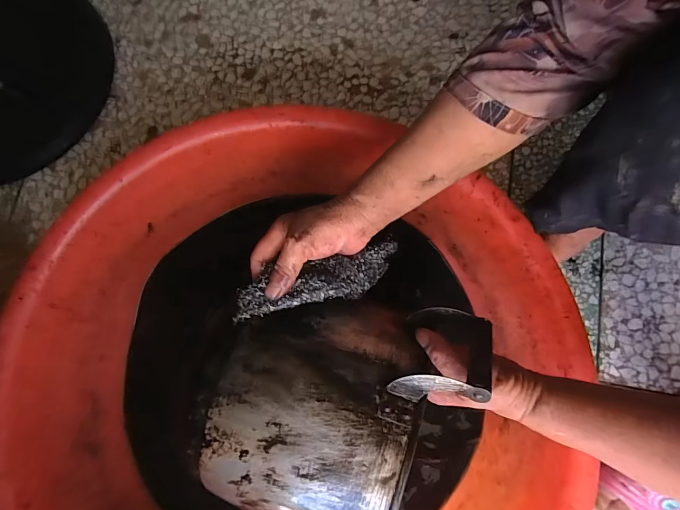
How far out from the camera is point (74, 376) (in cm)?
46.9

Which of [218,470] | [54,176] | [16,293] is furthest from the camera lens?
[54,176]

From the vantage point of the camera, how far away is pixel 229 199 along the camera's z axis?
21.36 inches

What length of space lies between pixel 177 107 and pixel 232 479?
614 mm

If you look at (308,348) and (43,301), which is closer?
(308,348)

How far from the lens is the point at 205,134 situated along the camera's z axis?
440 mm

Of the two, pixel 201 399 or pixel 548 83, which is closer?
pixel 548 83

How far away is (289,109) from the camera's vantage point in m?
0.434

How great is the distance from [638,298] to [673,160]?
0.531 m

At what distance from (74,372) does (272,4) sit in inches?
27.84

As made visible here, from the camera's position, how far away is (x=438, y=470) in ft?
1.606

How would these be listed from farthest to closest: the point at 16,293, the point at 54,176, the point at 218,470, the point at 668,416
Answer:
the point at 54,176
the point at 16,293
the point at 218,470
the point at 668,416

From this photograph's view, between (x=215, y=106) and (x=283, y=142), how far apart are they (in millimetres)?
282

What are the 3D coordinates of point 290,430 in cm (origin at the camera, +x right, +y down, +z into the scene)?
(-4.2, 14.8, 30.6)

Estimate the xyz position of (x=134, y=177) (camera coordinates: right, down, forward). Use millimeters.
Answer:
(-250, -95, 441)

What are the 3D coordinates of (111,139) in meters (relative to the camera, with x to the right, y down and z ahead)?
(-0.413, -0.209, 0.654)

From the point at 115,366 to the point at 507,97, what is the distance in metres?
0.579

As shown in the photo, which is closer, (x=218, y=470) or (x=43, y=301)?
(x=218, y=470)

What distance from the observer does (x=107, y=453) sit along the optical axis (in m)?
0.477

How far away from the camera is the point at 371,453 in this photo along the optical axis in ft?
0.958

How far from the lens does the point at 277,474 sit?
0.308 m

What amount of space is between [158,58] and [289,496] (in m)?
0.760

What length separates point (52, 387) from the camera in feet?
1.459
